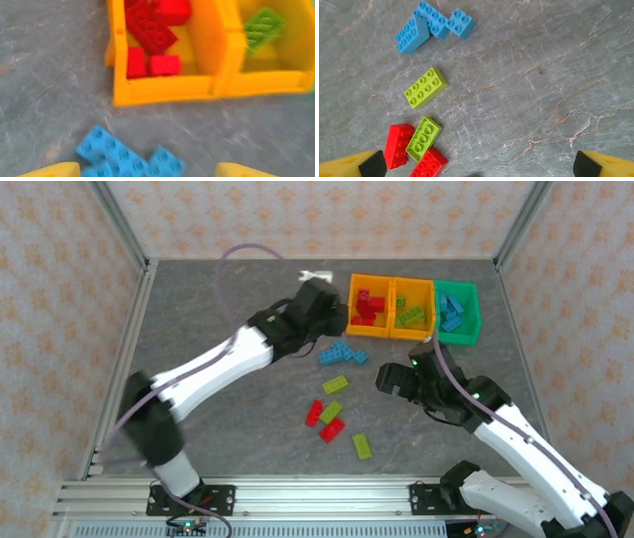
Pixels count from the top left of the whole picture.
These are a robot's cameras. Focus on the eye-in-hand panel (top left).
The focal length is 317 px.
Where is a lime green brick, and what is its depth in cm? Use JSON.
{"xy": [264, 27], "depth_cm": 38.5}
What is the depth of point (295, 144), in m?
0.376
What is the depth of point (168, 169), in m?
0.306
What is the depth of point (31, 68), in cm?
33.1
